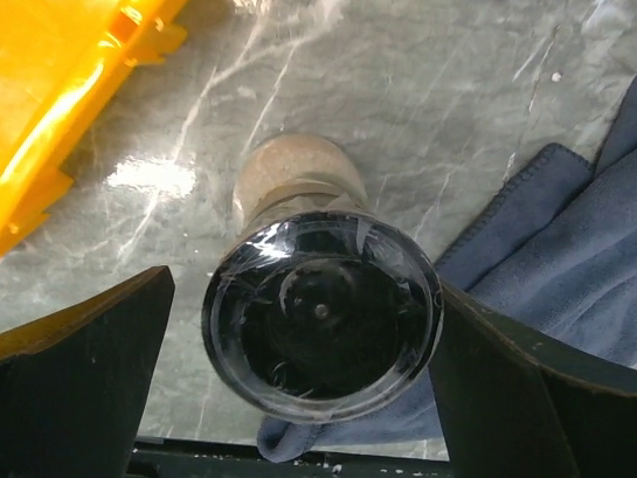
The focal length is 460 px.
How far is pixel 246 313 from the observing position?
0.11m

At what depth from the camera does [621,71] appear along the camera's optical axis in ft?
0.77

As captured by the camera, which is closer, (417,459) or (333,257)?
(333,257)

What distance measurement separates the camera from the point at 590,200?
0.24 meters

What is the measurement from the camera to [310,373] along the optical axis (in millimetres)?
118

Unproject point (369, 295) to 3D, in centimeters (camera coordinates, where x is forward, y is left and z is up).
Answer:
(11.3, -1.3, -1.4)

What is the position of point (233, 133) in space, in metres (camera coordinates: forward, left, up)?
(0.225, 0.042, 0.052)

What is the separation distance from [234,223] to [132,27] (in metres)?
0.12

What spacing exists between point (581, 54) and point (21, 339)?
263mm

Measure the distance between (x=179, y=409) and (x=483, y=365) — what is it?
0.23 m

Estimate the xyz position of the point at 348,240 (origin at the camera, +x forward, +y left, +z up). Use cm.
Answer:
(10.8, -0.7, 0.0)

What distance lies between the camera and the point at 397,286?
112 mm

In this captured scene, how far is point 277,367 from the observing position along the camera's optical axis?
0.12 m

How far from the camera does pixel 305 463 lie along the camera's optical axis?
1.001 feet

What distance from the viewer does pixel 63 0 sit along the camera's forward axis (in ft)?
0.64

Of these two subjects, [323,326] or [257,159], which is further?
[257,159]

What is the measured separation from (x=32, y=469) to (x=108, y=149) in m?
0.17

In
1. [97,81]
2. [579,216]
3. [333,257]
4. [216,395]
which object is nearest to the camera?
[333,257]

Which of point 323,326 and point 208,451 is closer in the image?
point 323,326

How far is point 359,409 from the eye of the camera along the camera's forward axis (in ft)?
0.40

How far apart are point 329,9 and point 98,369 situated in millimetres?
181

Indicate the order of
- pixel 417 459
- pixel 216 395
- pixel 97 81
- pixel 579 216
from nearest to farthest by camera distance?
1. pixel 97 81
2. pixel 579 216
3. pixel 216 395
4. pixel 417 459

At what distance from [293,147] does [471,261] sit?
12.1cm
